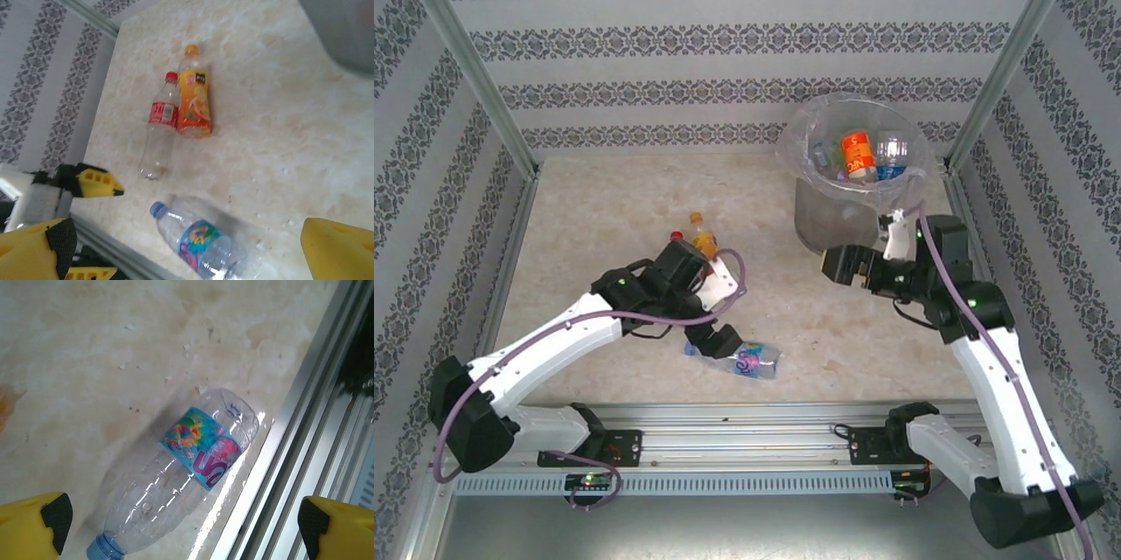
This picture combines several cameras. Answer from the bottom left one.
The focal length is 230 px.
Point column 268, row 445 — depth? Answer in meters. 0.285 meters.
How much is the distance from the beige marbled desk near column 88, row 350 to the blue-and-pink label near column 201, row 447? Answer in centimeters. 17.6 centimeters.
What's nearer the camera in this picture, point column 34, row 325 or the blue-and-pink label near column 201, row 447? The blue-and-pink label near column 201, row 447.
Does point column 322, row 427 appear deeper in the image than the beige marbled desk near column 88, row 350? Yes.
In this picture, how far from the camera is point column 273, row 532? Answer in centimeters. 27.0 centimeters.
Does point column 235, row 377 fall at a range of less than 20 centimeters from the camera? No.
